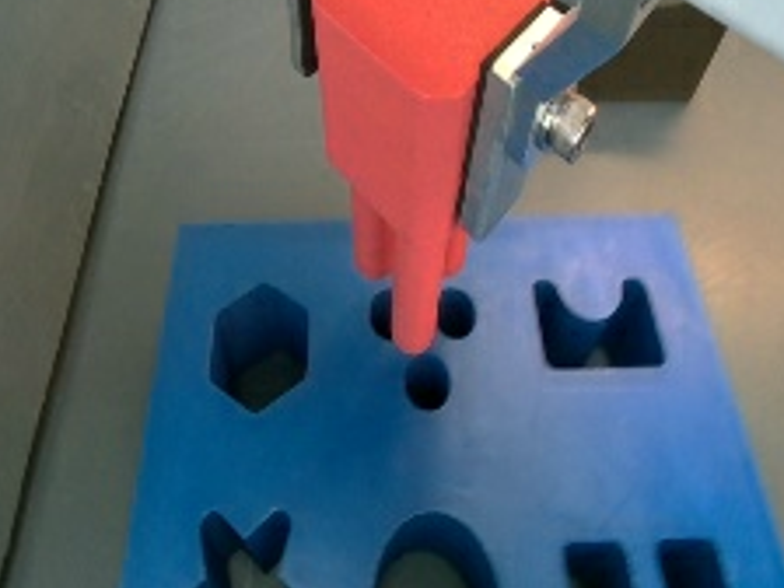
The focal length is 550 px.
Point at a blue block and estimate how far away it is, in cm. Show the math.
Location: (582, 456)
Edge pixels: (148, 444), (743, 444)
Size in the image = 743 − 148 = 595 px
Actual size ≈ 22.5 cm
Distance from the camera = focal length × actual size / size in the image = 550 × 22.5 / 595 = 20.8 cm
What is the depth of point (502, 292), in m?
0.234
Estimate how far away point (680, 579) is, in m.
0.207
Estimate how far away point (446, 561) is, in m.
0.229
